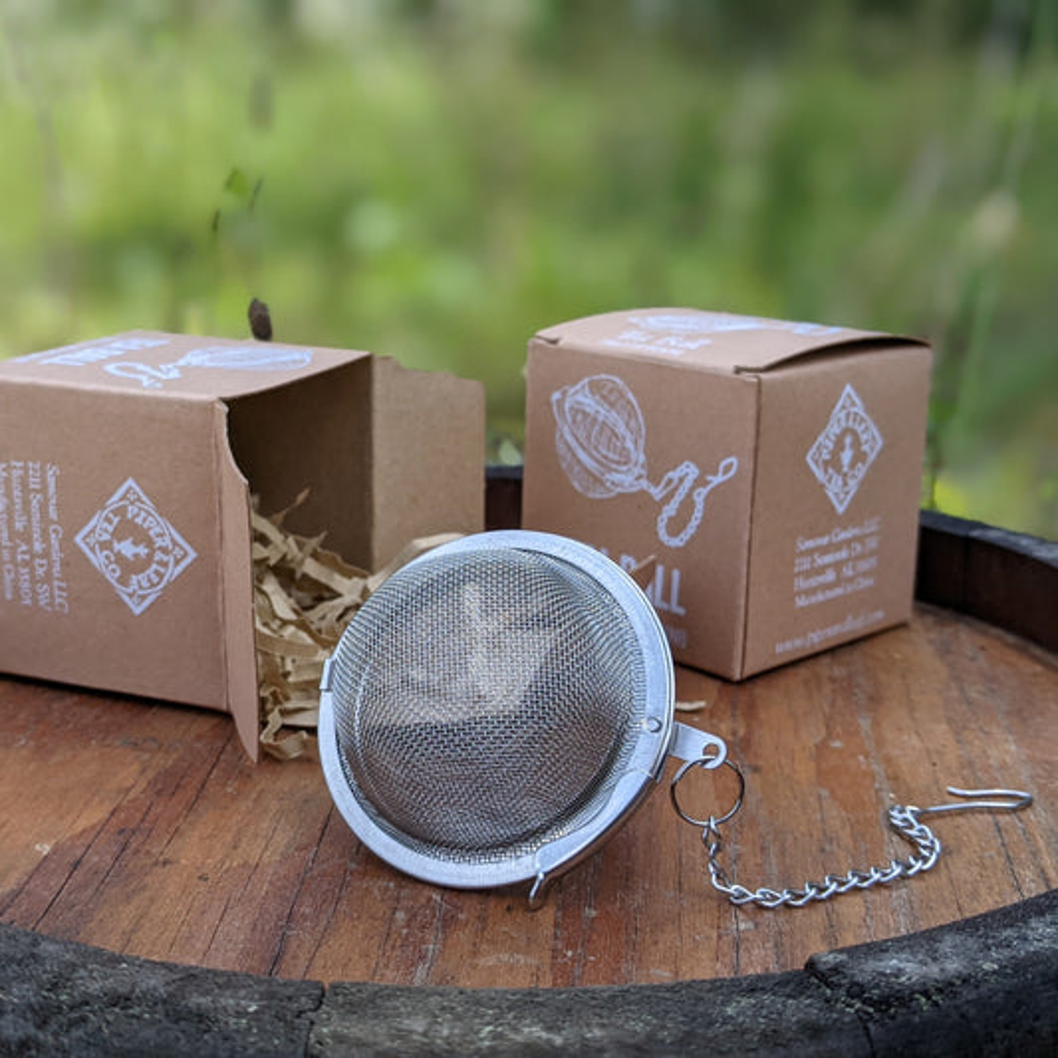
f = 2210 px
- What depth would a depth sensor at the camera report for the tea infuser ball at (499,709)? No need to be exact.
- 16 inches
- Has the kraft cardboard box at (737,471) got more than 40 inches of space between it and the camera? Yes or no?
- no
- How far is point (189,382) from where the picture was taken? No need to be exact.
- 18 inches
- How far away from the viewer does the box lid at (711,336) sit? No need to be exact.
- 20 inches
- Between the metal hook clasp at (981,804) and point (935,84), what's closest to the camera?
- the metal hook clasp at (981,804)
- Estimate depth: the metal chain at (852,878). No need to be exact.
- 16 inches
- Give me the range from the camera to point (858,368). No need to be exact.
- 19 inches
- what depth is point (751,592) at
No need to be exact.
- 19 inches
